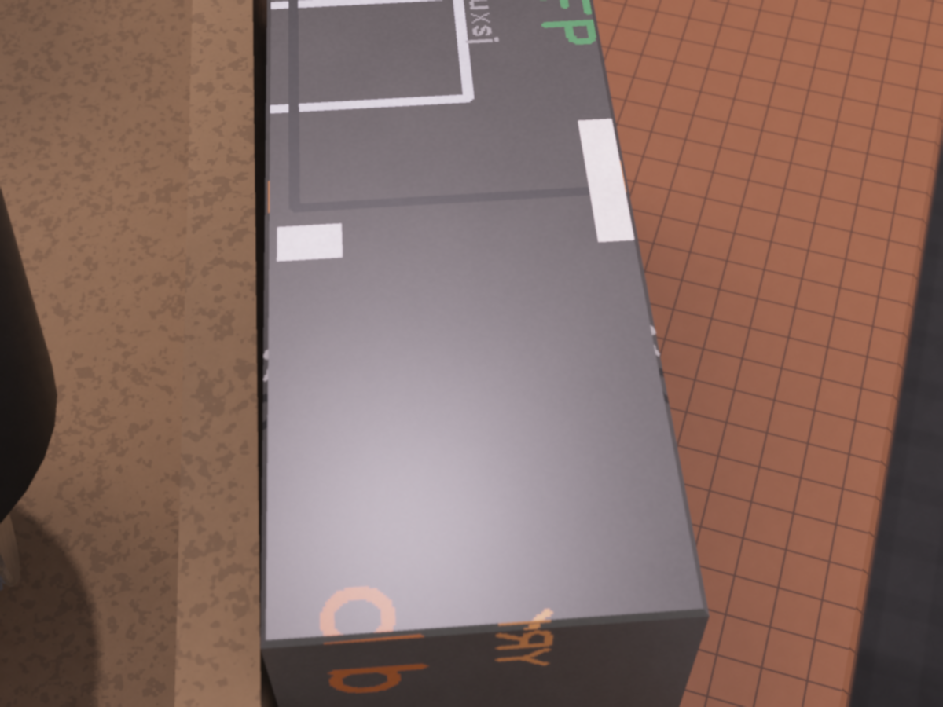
Looking through the camera, the point at column 8, row 609 is about 27.9 cm away.
Taking depth into account, the point at column 55, row 624 and the point at column 490, row 196 are 12.8 cm apart.
The distance from the camera to the point at column 55, row 624 is 27.7 cm.
By my estimate, the point at column 349, row 511 is 19.2 cm from the camera.
The camera is separated from the point at column 441, row 163 by 22.9 cm.
